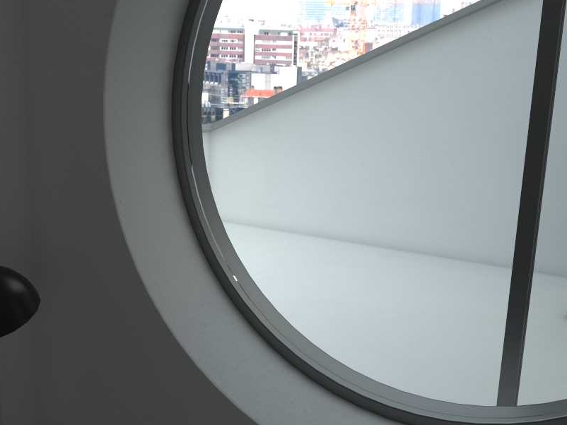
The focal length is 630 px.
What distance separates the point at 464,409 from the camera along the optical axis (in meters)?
17.4

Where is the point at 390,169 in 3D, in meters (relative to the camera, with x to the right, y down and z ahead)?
(3.65, -1.46, 21.49)

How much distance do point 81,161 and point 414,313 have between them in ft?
62.8

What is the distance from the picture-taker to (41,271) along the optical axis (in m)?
1.74

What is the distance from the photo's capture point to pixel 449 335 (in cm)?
1928

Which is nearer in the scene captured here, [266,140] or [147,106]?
[147,106]

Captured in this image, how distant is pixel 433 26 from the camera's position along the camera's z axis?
67.1 ft

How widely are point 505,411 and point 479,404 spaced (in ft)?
3.32

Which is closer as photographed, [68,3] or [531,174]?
[68,3]

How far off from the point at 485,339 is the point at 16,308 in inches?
756

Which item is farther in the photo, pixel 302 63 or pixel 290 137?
pixel 302 63

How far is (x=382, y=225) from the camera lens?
21.5m

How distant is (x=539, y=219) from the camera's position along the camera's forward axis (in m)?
33.9

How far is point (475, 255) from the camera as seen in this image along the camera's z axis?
20709 mm

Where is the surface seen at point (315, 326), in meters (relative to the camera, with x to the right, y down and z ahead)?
(1.01, 3.61, 19.82)

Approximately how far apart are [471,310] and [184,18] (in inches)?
759

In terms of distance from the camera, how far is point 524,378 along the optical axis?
33.7 m

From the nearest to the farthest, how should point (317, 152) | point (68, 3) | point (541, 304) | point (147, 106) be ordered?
point (68, 3), point (147, 106), point (317, 152), point (541, 304)

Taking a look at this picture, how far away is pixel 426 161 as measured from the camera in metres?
21.2

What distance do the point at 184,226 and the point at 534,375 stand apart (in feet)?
117

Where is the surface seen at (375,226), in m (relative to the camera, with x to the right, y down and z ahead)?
(3.16, 0.47, 21.59)

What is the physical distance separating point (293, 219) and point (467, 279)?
615 cm

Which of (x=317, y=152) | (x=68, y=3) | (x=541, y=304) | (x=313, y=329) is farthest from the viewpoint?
(x=541, y=304)
